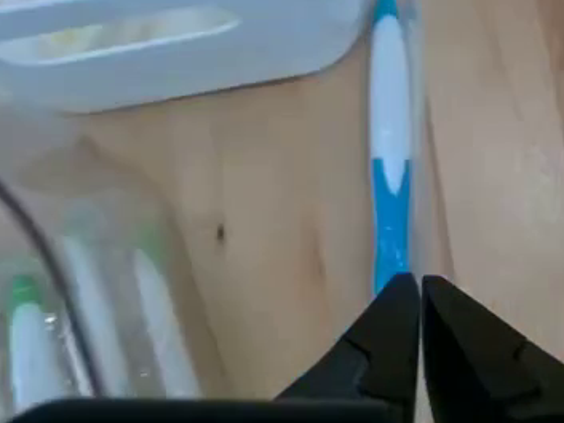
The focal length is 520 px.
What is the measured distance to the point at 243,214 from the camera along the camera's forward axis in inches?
7.17

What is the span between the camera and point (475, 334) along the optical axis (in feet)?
0.24

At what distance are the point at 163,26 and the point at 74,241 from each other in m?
0.08

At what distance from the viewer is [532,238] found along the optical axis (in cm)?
16.1

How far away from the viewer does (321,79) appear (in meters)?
0.18

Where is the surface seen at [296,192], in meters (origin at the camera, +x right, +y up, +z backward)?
(0.005, 0.007, -0.179)

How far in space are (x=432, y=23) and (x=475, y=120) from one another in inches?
1.49

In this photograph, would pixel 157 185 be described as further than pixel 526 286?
Yes

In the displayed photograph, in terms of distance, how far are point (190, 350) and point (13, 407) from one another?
0.202 ft

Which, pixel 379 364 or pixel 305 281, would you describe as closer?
pixel 379 364

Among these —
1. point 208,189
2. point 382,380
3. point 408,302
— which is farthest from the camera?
point 208,189

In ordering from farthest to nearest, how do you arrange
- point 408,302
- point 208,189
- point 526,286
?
point 208,189 > point 526,286 > point 408,302

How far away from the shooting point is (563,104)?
0.16 metres

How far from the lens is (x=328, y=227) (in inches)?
6.93

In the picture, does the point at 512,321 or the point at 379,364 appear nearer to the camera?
the point at 379,364

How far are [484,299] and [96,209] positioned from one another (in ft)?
0.45

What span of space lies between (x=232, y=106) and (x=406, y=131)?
6.2 centimetres

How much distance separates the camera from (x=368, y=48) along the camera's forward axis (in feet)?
0.58

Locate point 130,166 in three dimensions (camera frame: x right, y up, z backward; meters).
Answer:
(-0.051, 0.016, -0.192)

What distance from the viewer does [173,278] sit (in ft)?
0.61

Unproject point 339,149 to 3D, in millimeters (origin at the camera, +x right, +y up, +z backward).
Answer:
(20, 21, -177)

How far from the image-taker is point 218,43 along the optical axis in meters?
0.17

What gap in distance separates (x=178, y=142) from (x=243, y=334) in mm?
70
